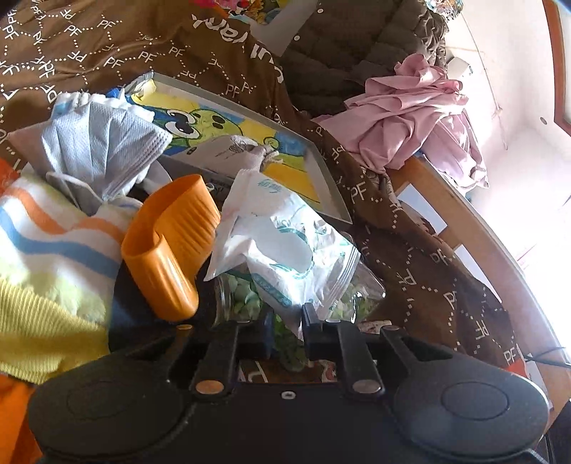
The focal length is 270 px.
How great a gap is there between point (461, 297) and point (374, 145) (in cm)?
36.3

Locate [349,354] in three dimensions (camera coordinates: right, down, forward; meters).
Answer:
(0.019, 0.033, 0.077)

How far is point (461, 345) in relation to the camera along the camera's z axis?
265mm

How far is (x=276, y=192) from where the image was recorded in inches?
5.86

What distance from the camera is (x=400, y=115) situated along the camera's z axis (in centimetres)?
52.3

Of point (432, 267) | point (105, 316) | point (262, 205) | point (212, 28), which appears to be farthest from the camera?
point (212, 28)

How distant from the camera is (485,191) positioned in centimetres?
228.0

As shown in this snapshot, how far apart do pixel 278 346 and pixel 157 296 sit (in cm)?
12.0

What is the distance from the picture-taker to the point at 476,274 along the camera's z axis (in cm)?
42.2

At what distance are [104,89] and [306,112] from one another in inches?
22.73

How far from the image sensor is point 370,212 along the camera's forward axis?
40.3 cm

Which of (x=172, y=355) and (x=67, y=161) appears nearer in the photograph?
(x=172, y=355)

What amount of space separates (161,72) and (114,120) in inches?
15.82

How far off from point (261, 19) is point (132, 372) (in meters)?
1.232

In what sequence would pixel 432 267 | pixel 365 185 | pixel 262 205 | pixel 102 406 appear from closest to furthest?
pixel 102 406, pixel 262 205, pixel 432 267, pixel 365 185

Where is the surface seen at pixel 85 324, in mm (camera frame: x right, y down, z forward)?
(-86, 33, 85)

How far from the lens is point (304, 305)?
13.6 centimetres

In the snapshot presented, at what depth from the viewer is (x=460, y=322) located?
29.4 centimetres

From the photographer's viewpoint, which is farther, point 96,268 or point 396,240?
point 396,240

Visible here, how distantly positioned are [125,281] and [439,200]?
570 millimetres

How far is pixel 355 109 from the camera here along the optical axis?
53.4 centimetres

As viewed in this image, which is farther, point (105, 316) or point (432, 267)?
point (432, 267)

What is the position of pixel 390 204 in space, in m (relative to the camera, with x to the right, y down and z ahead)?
(0.158, -0.065, 0.389)
